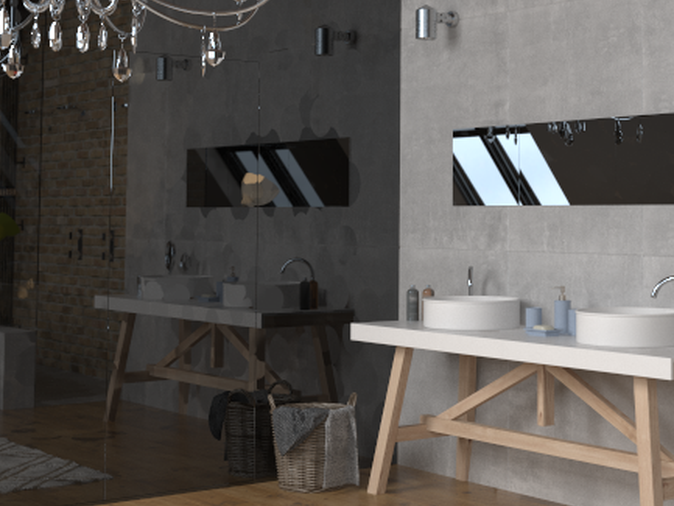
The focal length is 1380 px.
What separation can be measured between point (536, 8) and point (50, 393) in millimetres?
2730

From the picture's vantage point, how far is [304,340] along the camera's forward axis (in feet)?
22.5

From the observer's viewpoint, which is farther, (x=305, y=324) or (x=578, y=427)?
(x=305, y=324)

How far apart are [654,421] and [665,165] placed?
1117 millimetres

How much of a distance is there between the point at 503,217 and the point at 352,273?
0.92m

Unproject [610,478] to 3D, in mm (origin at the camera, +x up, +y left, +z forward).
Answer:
(-959, -1165, 5892)

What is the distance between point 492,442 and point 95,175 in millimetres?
2106

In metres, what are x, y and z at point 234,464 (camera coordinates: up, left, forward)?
(-0.98, 0.47, 6.66)

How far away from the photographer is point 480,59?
658 centimetres

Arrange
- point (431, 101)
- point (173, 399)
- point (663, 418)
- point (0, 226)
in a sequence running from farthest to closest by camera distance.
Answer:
point (431, 101) → point (173, 399) → point (0, 226) → point (663, 418)

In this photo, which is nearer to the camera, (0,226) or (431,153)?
(0,226)

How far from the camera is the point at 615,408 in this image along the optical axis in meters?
5.51

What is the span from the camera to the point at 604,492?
5926 mm

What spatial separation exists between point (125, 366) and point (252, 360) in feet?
2.12

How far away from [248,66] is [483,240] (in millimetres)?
1400

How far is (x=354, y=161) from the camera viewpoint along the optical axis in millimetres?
6984

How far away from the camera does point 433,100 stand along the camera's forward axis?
6.89m

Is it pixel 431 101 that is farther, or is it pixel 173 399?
pixel 431 101

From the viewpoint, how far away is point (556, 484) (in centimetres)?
618

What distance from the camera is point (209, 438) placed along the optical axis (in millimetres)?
6585

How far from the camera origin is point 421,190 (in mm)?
6988

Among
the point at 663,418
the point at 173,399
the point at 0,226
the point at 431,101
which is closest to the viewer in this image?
the point at 663,418

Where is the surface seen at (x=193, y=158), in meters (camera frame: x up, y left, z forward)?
(0.44, 0.66, 6.49)
